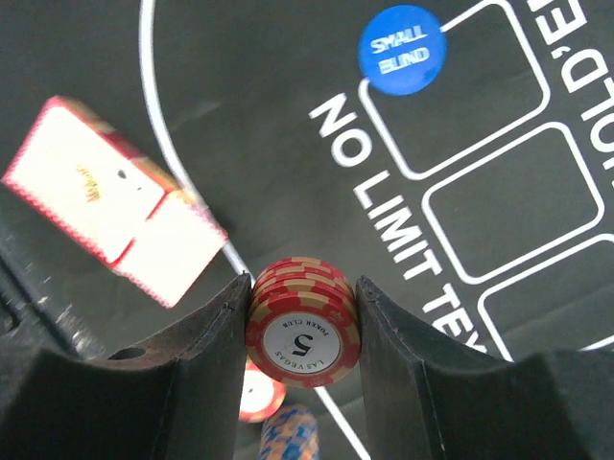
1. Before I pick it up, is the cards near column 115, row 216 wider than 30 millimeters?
Yes
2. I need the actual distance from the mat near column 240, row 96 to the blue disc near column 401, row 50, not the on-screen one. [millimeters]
100
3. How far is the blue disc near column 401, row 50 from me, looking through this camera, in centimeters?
22
